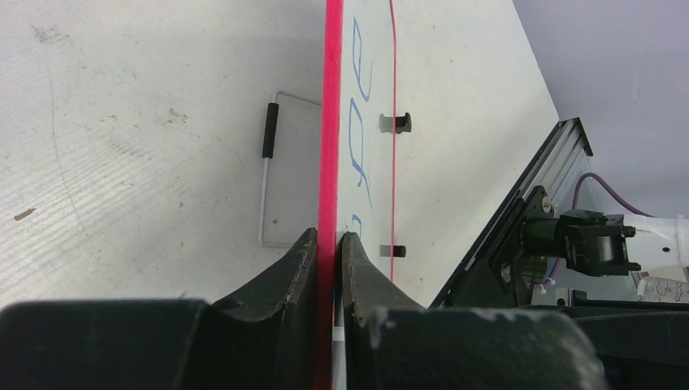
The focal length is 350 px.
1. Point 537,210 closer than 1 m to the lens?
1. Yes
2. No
1
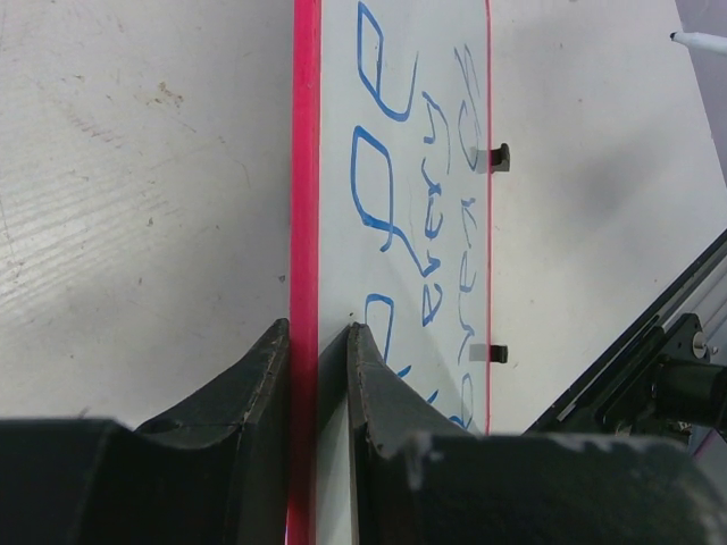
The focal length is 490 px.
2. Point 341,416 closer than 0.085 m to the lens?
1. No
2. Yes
1
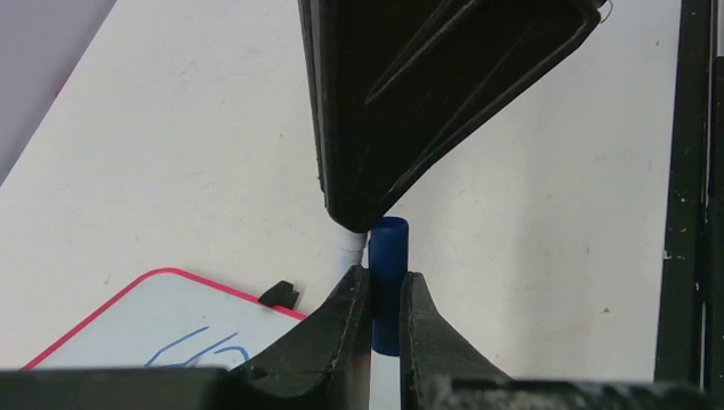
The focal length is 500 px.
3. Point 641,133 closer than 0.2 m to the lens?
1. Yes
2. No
2
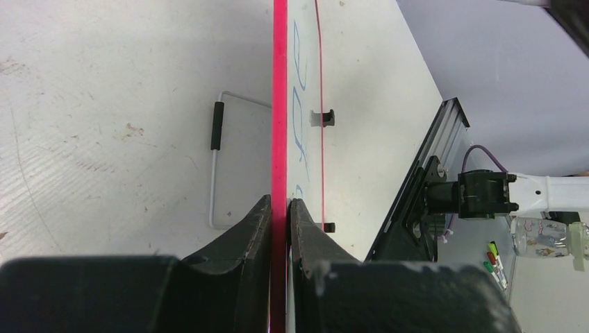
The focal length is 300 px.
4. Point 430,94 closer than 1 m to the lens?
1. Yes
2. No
1
